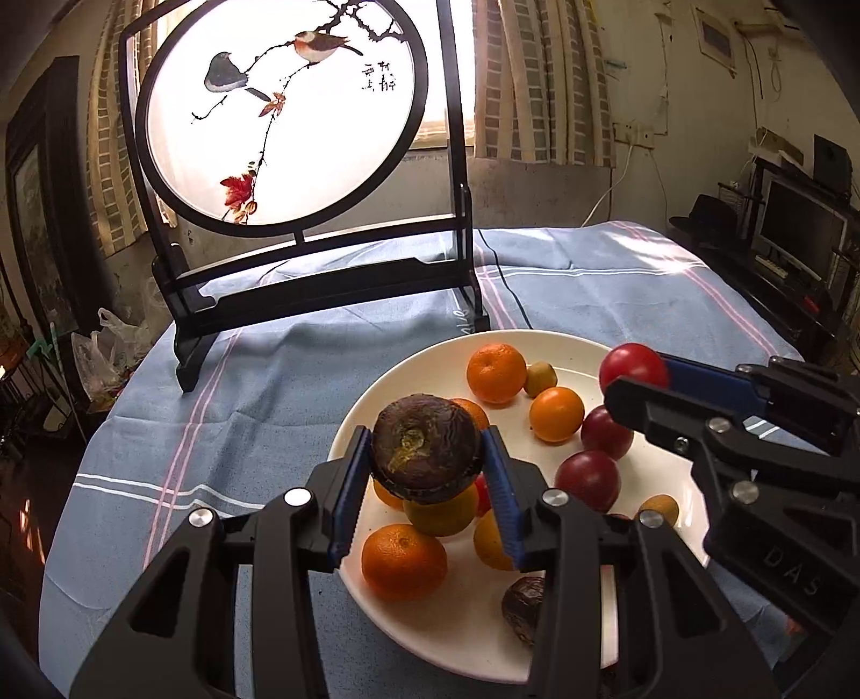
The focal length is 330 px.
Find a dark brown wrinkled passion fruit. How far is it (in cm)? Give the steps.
Location: (425, 449)
Opposite edges: (372, 448), (481, 448)
Size in pixels = 481 - 372 = 109 px
Real size ≈ 3.7 cm
Depth = focal length · real size / size in pixels = 330 · 3.7 / 109 = 11.2 cm
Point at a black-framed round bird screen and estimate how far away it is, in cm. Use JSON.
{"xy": [280, 113], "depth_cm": 22.5}
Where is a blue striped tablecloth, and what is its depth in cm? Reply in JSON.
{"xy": [258, 387], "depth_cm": 28.1}
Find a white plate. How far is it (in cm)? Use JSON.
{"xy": [441, 361], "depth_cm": 26.3}
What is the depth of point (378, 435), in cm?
11.3
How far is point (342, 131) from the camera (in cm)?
25.3
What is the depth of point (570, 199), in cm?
93.3
